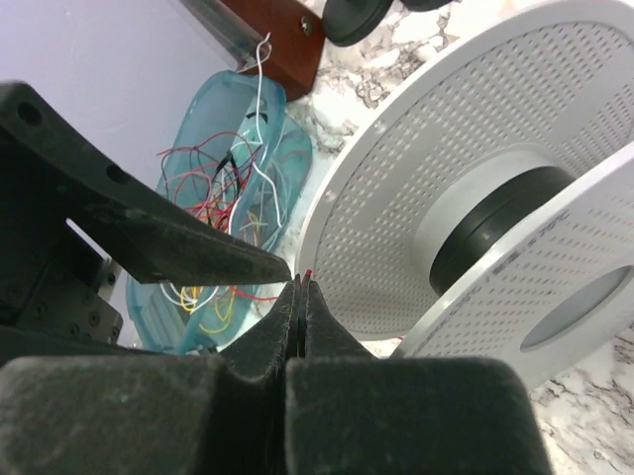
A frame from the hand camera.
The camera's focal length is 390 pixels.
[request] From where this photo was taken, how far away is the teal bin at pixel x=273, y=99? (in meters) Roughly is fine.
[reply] 0.40 m
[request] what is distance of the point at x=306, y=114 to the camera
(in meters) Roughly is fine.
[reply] 0.50 m
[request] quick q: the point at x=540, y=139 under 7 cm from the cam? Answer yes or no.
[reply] no
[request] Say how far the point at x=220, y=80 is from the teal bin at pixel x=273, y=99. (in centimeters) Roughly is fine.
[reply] 16 cm
